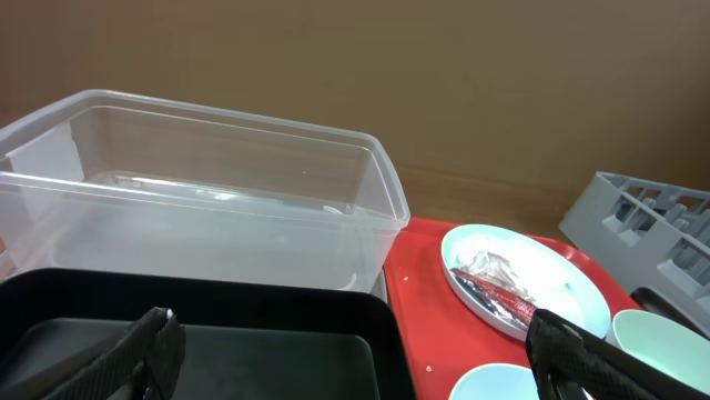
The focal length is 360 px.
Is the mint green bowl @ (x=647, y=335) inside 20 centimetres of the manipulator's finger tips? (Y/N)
N.
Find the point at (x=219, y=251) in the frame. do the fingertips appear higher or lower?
Lower.
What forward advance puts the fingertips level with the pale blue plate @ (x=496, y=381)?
10.2 centimetres.
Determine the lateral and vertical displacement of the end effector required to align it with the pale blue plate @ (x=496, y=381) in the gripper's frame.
10.1 centimetres right / 15.5 centimetres down.
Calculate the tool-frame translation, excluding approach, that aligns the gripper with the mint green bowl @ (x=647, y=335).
28.4 centimetres right / 19.7 centimetres down.
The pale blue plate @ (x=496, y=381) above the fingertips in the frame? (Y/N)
N.
